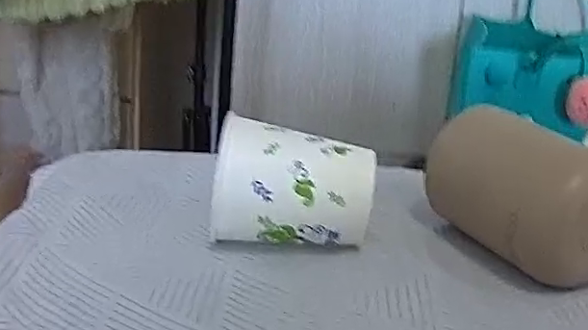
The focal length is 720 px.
Looking at the picture, what's the actual width of the white leaf-print paper cup at (284, 188)? Use m. Format: JSON
=> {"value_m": 0.079}
Out of the beige cup at (550, 205) and the teal bag, which is closer in? Format: JSON
=> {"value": "beige cup"}
